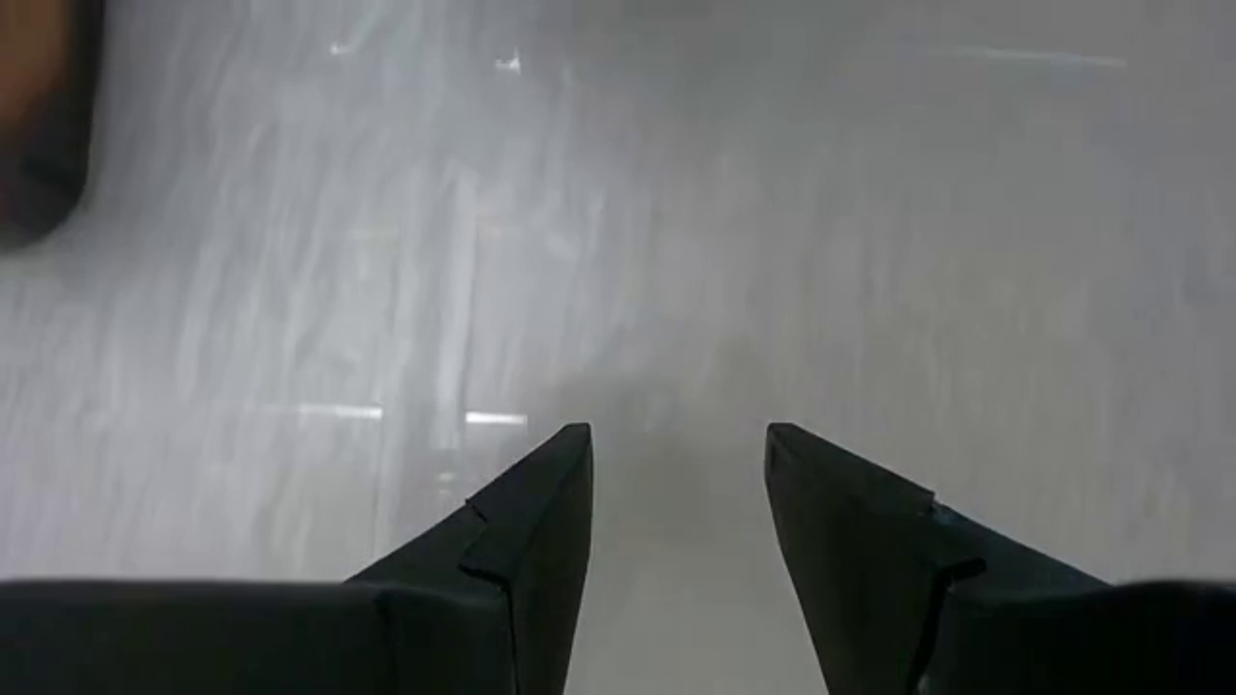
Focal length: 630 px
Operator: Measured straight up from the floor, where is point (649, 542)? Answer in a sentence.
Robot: Point (649, 542) is 0 mm above the floor.
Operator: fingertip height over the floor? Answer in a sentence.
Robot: The tool tip's height over the floor is 72 mm.
